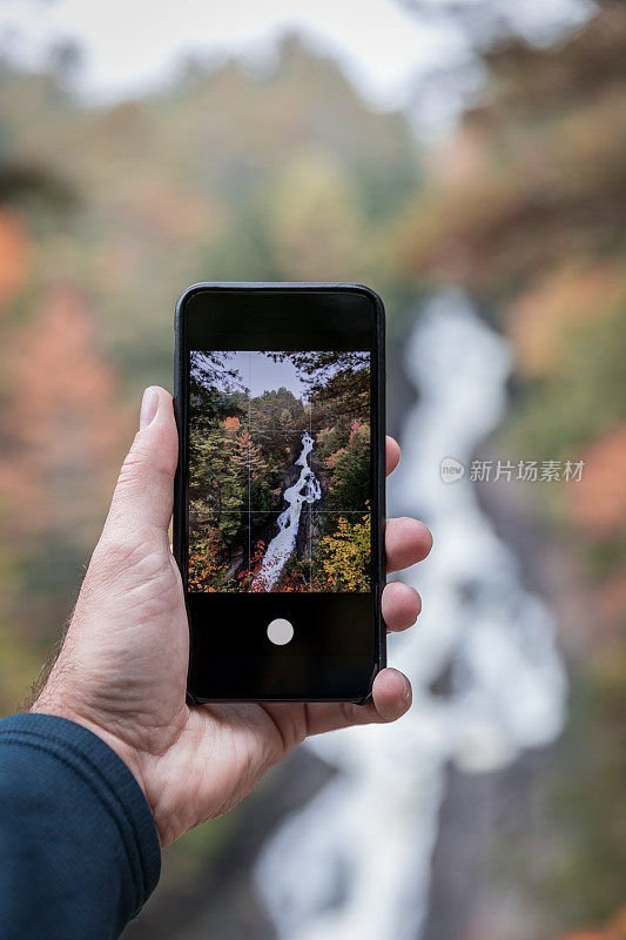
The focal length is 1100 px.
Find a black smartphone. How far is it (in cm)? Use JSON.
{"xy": [280, 488], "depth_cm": 38.1}
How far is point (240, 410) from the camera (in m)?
0.380
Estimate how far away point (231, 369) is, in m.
0.380
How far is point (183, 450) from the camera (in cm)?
37.7
